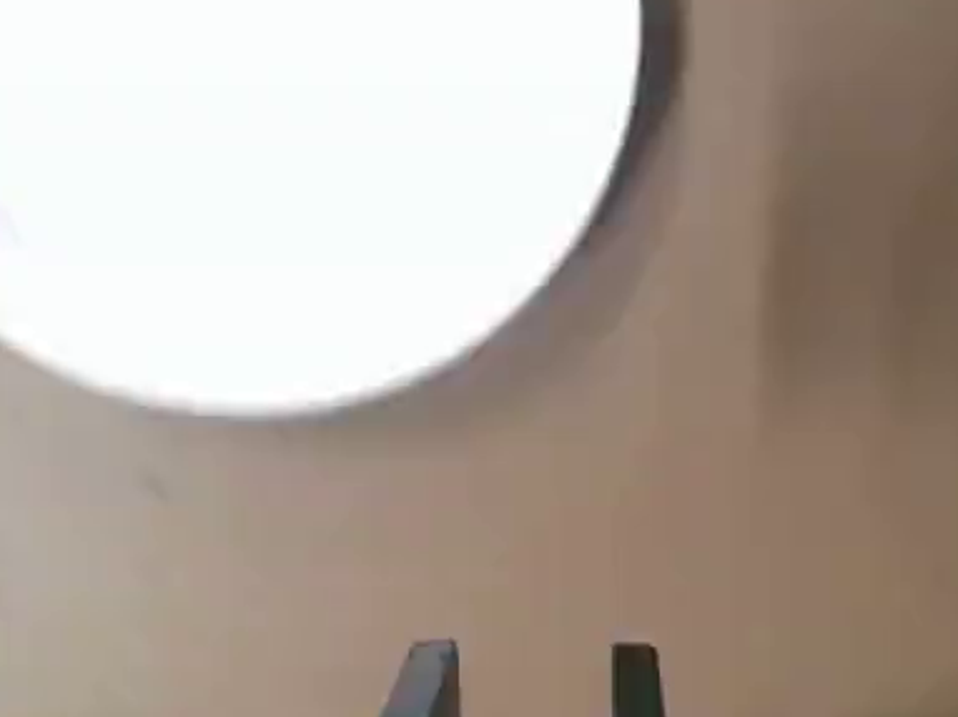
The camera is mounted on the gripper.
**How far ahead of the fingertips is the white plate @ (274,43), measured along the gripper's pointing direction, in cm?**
Around 9.8 centimetres to go.

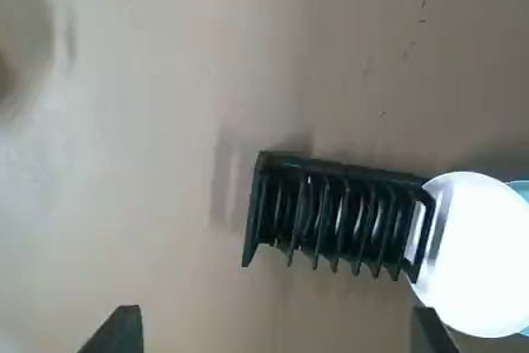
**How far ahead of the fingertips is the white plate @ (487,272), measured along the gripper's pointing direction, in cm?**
Around 35.4 centimetres to go.

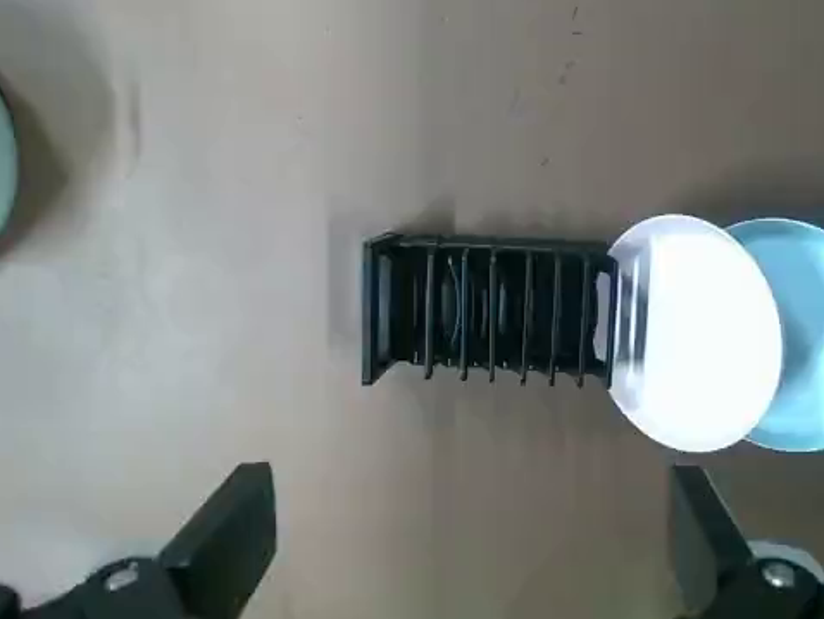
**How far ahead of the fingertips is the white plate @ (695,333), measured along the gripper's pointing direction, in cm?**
Around 38.3 centimetres to go.

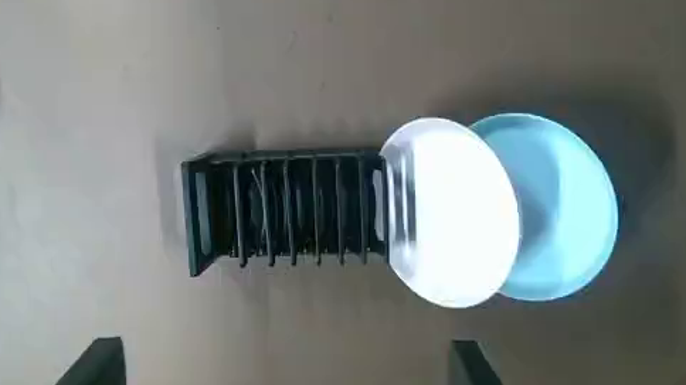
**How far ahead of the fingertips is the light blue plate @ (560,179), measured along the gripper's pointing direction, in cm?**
Around 37.4 centimetres to go.

